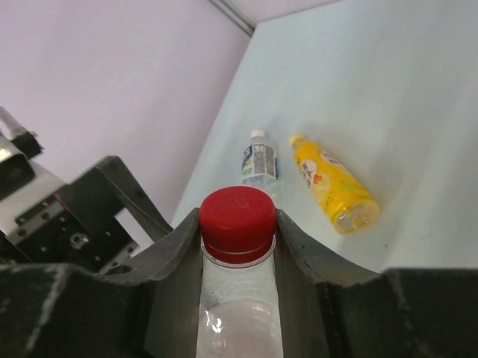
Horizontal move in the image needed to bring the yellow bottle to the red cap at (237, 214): left.
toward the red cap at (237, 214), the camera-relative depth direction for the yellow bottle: closer
